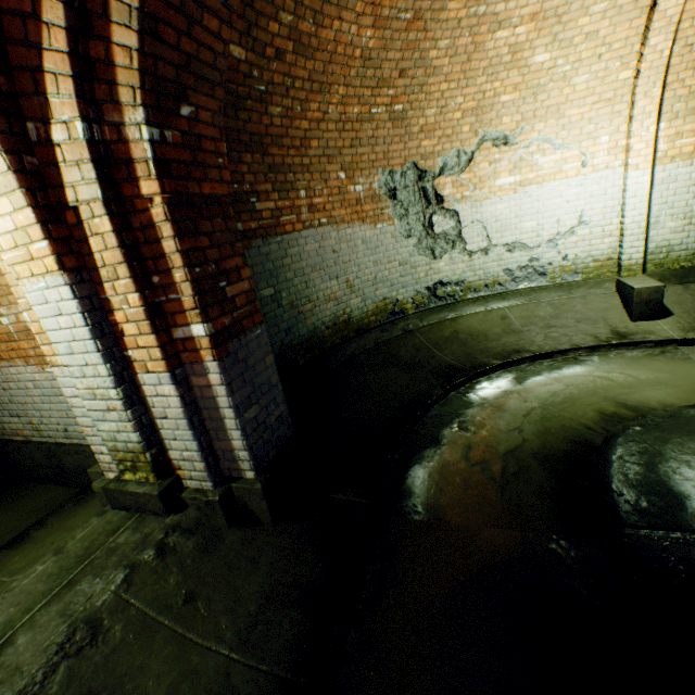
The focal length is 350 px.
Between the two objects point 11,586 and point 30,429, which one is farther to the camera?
point 30,429

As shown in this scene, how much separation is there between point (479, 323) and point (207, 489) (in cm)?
485

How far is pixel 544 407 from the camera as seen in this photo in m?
3.90

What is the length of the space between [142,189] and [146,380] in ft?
4.18

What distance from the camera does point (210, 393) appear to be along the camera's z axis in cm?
256

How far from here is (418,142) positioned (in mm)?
5148

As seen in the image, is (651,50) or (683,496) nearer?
(683,496)

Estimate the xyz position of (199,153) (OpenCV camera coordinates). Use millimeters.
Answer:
(-981, -1283, 2301)

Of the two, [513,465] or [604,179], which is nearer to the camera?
[513,465]

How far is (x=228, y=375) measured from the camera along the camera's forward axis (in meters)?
2.52

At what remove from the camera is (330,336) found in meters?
5.04

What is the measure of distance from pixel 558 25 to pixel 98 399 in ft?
21.6

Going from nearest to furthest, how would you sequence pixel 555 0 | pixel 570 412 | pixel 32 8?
pixel 32 8 → pixel 570 412 → pixel 555 0

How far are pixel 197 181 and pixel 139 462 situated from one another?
2.12 m

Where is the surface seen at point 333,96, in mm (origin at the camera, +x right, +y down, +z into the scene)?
(-163, -3021, 4176)

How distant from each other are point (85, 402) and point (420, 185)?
5.12 metres

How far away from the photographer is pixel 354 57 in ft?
13.2

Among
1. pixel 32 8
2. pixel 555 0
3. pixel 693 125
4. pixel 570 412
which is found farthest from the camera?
pixel 693 125

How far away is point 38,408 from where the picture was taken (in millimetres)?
3951

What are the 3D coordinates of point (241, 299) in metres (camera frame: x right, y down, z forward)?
(-0.82, -0.38, 2.71)

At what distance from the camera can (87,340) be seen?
92.4 inches

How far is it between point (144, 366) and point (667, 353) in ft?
19.5

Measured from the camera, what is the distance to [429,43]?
4.30 metres
